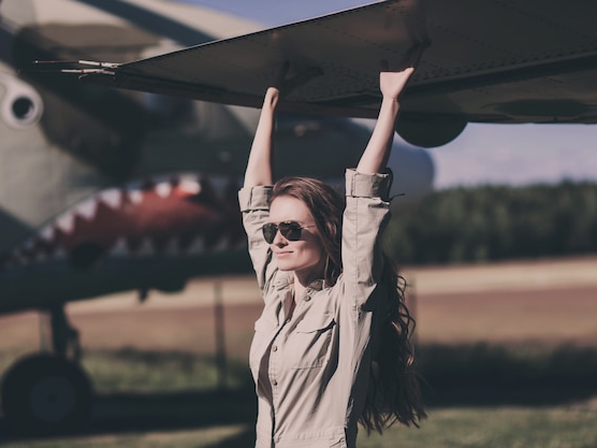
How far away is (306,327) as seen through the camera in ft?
11.4

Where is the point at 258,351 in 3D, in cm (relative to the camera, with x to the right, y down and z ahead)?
(-15, 47, 356)

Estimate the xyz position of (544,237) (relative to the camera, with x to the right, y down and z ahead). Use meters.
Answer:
(10.16, 0.58, 40.34)

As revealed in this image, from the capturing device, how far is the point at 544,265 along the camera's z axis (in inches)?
1545

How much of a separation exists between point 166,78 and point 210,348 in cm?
1701

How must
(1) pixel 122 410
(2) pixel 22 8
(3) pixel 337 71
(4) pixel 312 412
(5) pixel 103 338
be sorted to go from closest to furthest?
(4) pixel 312 412 < (3) pixel 337 71 < (2) pixel 22 8 < (1) pixel 122 410 < (5) pixel 103 338

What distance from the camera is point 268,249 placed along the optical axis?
4.03m

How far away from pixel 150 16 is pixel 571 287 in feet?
76.2

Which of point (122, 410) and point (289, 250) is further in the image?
point (122, 410)

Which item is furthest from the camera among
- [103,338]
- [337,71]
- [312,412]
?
[103,338]

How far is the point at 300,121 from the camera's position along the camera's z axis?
1091cm

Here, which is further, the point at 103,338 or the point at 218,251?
the point at 103,338

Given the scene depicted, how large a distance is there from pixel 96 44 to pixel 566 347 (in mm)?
9910

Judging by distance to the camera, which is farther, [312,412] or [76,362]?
[76,362]

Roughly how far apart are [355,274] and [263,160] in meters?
0.81

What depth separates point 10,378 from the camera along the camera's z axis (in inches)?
418

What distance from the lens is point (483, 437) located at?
930 centimetres

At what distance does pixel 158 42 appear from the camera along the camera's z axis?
34.3ft

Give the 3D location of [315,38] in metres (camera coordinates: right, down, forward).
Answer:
(0.06, -0.71, 3.76)

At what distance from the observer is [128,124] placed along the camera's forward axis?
34.6ft

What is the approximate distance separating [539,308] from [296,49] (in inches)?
881

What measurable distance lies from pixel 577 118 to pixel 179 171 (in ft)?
19.4

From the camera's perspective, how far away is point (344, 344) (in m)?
3.45
